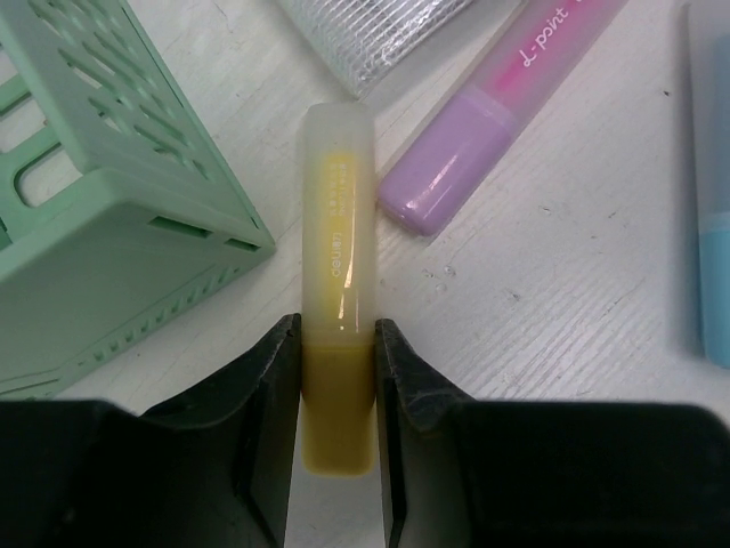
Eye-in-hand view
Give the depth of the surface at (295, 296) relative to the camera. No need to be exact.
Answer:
15 cm
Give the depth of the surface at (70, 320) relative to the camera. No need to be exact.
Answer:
10 cm
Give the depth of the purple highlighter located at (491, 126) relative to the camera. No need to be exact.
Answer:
13 cm
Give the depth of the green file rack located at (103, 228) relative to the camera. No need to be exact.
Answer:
7 cm
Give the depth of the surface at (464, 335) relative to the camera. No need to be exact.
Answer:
15 cm
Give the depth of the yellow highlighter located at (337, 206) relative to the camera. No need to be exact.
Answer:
14 cm
